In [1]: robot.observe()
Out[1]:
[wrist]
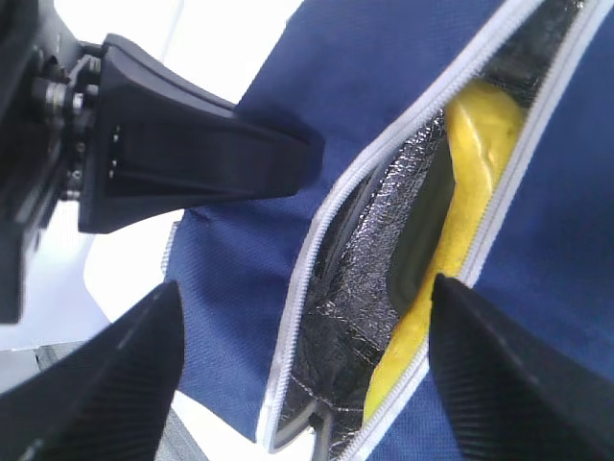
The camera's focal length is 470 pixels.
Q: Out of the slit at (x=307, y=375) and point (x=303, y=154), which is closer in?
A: point (x=303, y=154)
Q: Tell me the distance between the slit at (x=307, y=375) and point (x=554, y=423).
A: 23.7 centimeters
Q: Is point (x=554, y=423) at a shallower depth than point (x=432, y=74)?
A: yes
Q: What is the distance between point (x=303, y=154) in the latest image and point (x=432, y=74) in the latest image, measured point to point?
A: 4.9 centimeters
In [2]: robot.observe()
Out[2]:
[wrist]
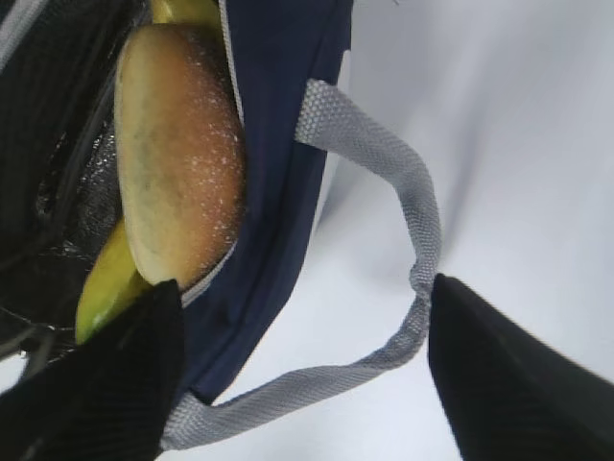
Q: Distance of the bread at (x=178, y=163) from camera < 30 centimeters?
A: yes
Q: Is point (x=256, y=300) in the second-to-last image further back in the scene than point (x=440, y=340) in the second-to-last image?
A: yes
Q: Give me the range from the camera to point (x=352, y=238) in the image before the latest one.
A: 35.4 centimeters
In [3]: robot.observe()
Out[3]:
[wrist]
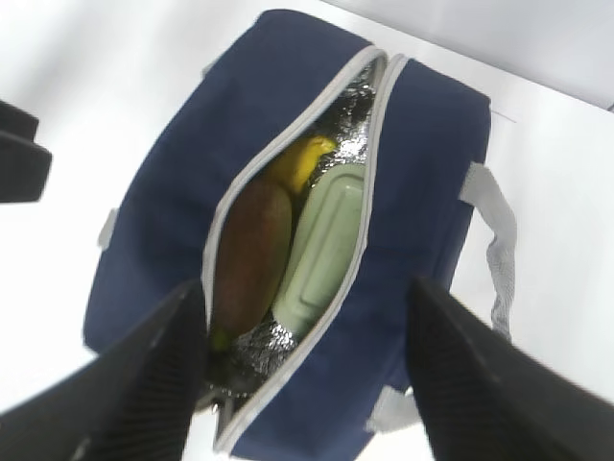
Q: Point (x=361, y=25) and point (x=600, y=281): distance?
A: 31.7 centimeters
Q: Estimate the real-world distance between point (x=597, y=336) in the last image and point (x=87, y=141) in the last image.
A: 49.5 centimeters
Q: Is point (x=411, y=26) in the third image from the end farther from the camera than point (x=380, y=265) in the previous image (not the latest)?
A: no
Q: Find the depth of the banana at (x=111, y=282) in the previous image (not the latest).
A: 21.5 centimeters
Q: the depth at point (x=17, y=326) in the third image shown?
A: 44.1 centimeters
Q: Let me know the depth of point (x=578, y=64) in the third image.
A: 40.0 centimeters
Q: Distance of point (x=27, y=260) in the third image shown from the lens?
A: 45.4 centimeters
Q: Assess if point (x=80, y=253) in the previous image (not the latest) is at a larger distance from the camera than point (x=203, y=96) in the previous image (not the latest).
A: yes
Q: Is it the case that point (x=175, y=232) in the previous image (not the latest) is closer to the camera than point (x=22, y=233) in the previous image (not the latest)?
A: yes
